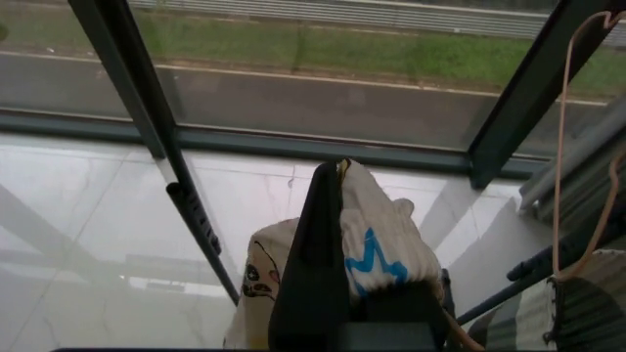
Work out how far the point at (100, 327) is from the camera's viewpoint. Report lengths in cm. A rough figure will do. Around 107 cm.
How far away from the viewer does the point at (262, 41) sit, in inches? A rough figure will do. Around 46 in.
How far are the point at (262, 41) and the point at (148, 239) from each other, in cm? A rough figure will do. Around 89 cm.
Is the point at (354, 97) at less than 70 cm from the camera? Nope.
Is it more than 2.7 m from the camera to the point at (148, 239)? Nope.
